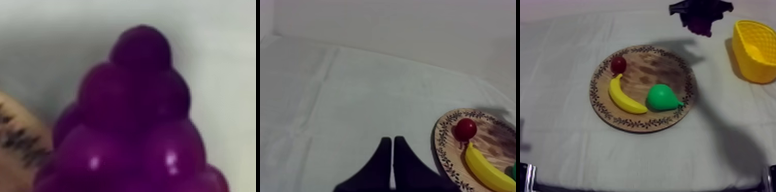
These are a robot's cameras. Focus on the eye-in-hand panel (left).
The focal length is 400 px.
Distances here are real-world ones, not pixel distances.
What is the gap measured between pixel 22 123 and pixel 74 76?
0.050 metres

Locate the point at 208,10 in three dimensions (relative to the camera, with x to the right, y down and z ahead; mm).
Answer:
(62, -66, 300)

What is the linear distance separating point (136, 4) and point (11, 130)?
0.129 m

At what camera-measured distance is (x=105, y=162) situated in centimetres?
9.8

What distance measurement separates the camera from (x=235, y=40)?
29.9 centimetres

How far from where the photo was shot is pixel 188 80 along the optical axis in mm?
293

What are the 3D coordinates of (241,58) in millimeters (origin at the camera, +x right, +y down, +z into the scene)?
(86, -29, 298)

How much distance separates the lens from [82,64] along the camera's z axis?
287mm

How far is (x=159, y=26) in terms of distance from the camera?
0.969 ft

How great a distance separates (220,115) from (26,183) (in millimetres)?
148

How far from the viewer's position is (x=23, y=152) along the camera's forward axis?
269mm

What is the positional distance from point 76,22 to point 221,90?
11.8 cm

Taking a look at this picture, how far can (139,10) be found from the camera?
0.968 feet

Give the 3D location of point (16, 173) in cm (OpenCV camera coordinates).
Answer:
(-7.7, 5.4, 26.8)

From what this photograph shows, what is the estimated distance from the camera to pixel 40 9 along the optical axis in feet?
0.951

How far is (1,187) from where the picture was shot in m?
0.269

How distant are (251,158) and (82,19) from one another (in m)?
0.163

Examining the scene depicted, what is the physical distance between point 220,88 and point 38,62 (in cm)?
13.5
